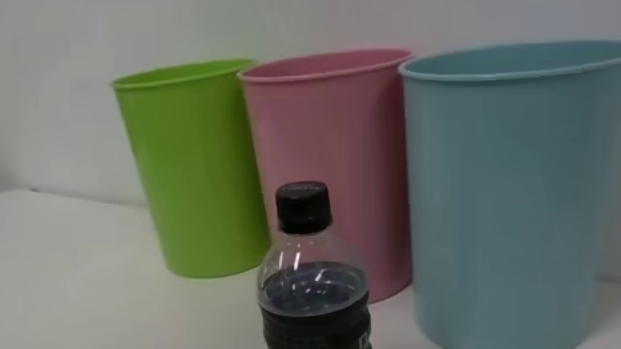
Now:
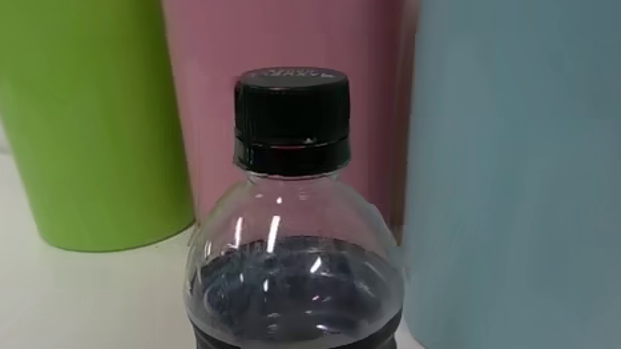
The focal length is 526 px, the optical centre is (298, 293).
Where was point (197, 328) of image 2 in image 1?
[262, 308]
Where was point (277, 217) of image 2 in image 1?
[298, 253]
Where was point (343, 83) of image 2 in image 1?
[324, 190]
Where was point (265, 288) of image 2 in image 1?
[293, 288]
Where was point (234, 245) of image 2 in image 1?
[278, 268]
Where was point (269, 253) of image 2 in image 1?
[295, 271]
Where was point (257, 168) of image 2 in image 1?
[287, 231]
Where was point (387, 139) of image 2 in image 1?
[402, 194]
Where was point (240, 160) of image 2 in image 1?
[280, 227]
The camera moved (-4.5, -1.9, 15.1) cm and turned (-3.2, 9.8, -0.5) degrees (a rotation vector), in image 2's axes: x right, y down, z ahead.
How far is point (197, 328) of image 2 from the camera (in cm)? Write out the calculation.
In image 1: (262, 308)
Lens distortion: small
With the camera's turn undone = (262, 308) rotated by (3.2, -9.8, 0.5) degrees = (170, 278)
Shift in y = 278 - 328 = -50 px
Pixels from centre = 278 - 293 = -15 px
Depth = (focal length × move down - pixels from centre × move ahead) / shift = (526 × (-1.9) - (-15) × 15.1) / (-50) = (-999.4 - (-226.5)) / (-50) = -772.9 / (-50) = 15.5 cm
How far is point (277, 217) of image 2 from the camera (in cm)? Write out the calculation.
In image 1: (298, 253)
Lens distortion: small
With the camera's turn undone = (298, 253) rotated by (3.2, -9.8, 0.5) degrees = (207, 222)
Shift in x = 207 - 277 = -70 px
Pixels from centre = 207 - 298 = -91 px
Depth = (focal length × move right - pixels from centre × move ahead) / shift = (526 × (-4.5) - (-91) × 15.1) / (-70) = (-2367 - (-1374.1)) / (-70) = -992.9 / (-70) = 14.2 cm
